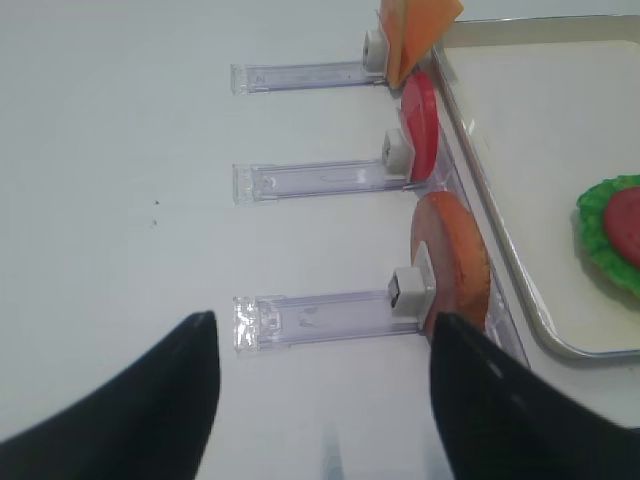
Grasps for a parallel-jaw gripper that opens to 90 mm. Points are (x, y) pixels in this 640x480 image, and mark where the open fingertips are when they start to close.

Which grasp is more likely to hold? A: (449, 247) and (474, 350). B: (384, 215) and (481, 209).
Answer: B

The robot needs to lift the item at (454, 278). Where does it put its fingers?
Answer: [[399, 245], [506, 274]]

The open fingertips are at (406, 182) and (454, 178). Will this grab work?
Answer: No

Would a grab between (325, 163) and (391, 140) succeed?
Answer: No

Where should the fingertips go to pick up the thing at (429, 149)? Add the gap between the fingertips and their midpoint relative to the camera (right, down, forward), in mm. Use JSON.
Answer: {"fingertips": [[397, 125], [441, 124]], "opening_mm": 35, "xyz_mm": [76, -72, 380]}

